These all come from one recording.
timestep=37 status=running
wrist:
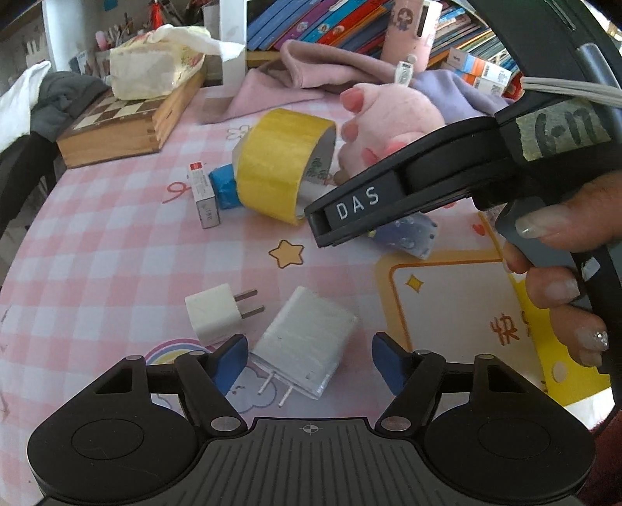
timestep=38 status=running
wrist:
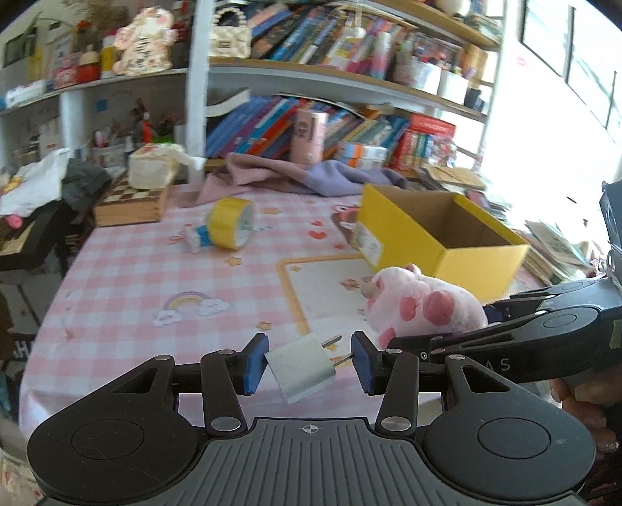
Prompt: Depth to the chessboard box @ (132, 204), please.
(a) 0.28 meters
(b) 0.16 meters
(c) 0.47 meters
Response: c

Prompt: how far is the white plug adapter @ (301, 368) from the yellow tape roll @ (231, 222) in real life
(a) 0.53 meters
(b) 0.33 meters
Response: b

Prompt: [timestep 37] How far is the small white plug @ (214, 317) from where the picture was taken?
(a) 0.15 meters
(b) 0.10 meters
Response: a

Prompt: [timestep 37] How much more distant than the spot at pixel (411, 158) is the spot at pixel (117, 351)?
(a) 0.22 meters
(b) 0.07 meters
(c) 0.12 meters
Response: b

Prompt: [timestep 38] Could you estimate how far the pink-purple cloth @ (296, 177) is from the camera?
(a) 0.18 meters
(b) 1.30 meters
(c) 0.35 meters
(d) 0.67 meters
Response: d

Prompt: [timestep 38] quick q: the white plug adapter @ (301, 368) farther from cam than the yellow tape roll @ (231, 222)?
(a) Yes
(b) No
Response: b

